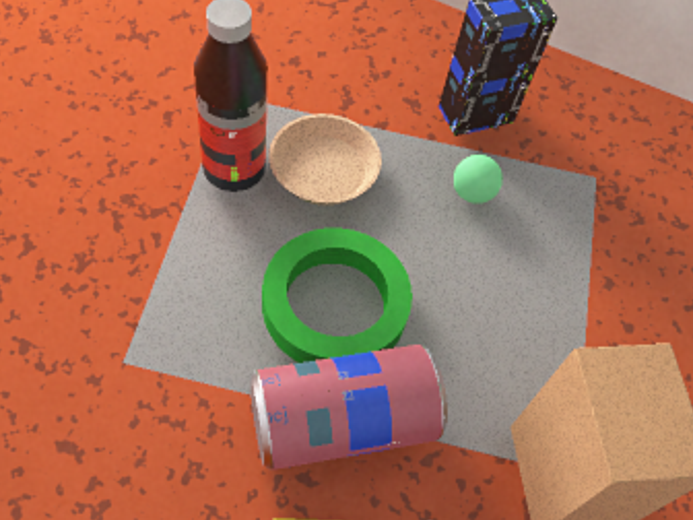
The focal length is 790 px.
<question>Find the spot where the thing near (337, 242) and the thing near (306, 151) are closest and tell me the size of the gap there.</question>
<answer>about 1.1 inches</answer>
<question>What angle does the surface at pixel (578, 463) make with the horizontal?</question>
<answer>about 90 degrees</answer>
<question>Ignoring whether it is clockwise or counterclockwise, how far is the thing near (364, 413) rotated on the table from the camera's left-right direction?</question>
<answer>about 13 degrees</answer>
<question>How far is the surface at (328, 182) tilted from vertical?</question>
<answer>about 90 degrees</answer>
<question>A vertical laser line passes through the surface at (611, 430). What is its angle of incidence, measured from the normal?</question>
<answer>about 1 degree</answer>
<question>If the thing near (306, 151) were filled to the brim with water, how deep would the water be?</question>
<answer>about 0.6 inches</answer>
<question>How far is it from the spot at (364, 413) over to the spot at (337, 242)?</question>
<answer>about 6.2 inches</answer>
